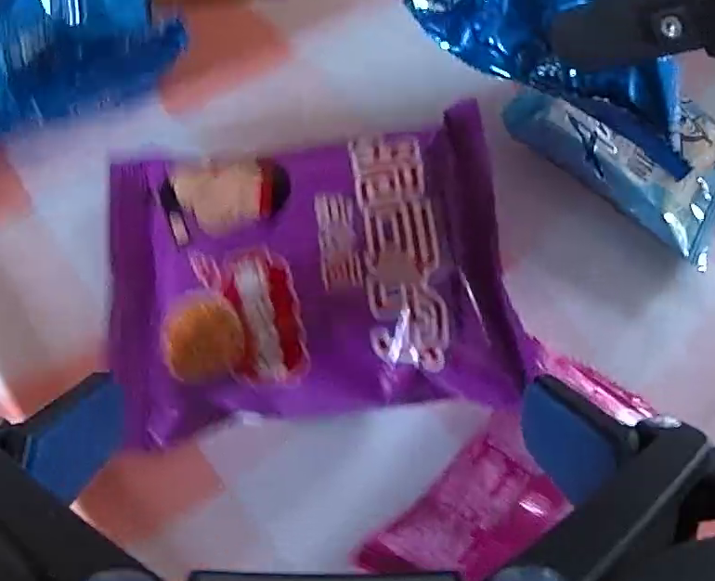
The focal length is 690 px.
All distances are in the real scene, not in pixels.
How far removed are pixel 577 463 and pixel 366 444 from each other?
0.262 feet

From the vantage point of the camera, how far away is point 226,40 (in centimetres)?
24.7

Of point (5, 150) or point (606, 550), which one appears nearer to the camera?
point (606, 550)

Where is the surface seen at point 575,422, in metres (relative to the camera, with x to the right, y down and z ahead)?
(0.038, 0.024, 0.117)

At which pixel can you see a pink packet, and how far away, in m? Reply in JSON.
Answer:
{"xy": [473, 512], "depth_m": 0.174}

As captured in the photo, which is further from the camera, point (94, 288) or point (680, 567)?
point (94, 288)

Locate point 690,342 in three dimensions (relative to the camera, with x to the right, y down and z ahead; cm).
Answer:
(11.1, 2.0, 21.2)

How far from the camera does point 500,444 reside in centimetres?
18.3

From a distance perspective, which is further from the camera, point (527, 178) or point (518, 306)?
point (527, 178)

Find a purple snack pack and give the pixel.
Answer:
(305,266)

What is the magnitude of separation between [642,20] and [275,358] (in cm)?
12.2

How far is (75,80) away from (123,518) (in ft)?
0.438

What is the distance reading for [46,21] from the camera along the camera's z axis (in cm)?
18.9

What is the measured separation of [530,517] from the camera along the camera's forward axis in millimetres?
169

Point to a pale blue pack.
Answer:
(640, 164)

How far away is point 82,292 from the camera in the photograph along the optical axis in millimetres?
195

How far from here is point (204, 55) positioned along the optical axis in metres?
0.243

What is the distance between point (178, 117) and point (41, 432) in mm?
151

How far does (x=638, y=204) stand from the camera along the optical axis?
0.218 metres

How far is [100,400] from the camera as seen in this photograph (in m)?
0.122
